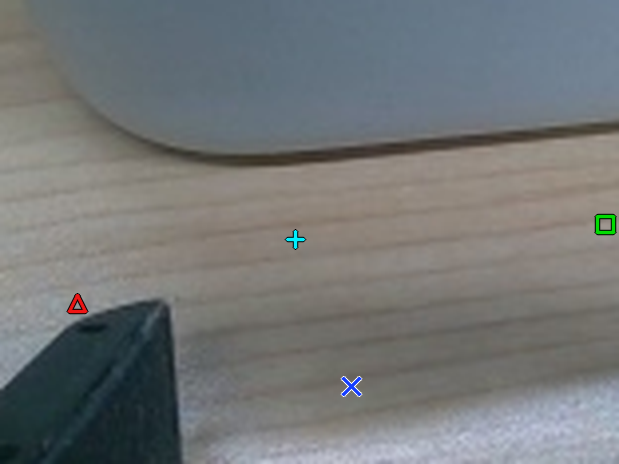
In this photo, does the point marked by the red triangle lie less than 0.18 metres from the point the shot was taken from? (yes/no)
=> Yes.
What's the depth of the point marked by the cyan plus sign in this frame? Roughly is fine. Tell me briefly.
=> Depth: 0.12 metres.
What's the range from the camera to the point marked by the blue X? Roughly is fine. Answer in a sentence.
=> The camera is 0.11 metres from the point marked by the blue X.
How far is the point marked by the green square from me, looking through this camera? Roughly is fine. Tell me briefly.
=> Depth: 0.12 metres.
